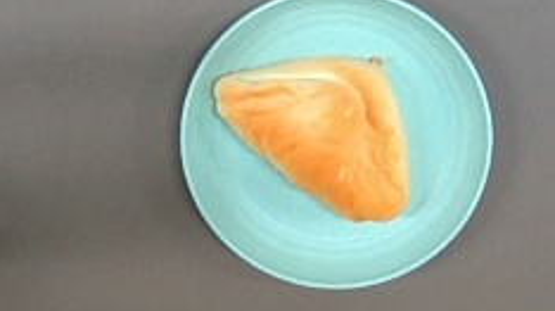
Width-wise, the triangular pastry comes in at 10.2 cm.
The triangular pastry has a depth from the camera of 56.3 cm.
